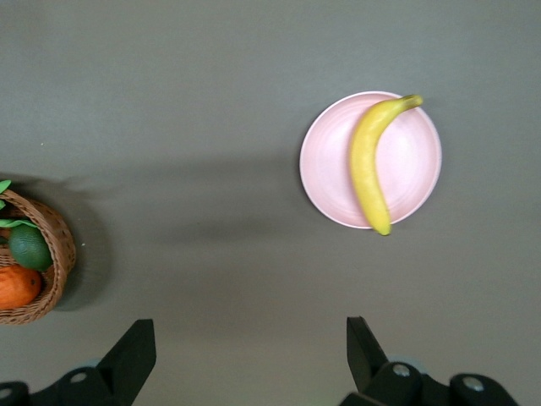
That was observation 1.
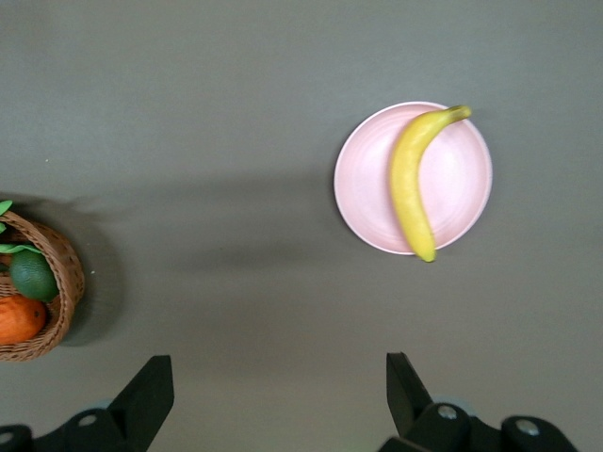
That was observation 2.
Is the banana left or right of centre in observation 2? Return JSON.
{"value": "right"}
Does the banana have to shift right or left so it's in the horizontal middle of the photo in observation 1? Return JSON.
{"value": "left"}
